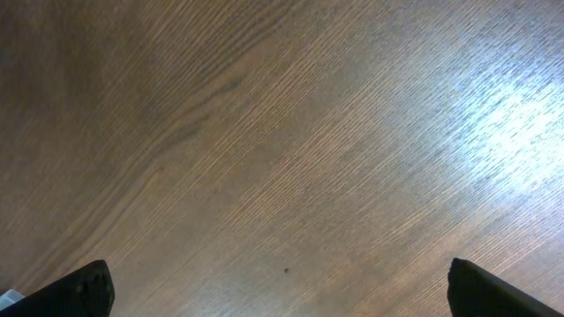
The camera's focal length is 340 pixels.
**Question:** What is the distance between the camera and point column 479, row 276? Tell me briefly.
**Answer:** Point column 479, row 276 lies at roughly 8.3 cm from the camera.

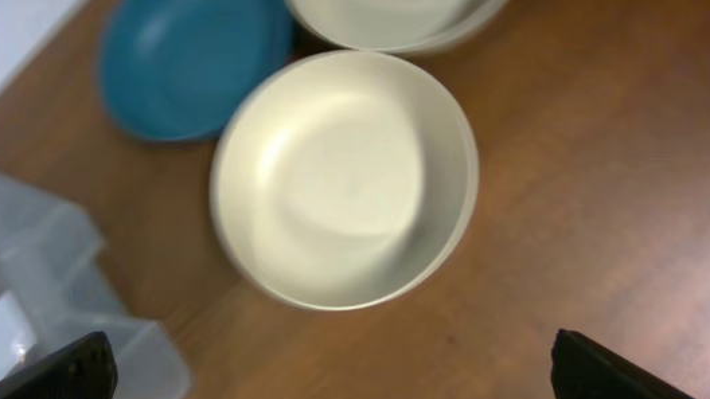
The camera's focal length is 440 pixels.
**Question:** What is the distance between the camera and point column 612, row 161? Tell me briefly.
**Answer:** Point column 612, row 161 lies at roughly 33.3 cm from the camera.

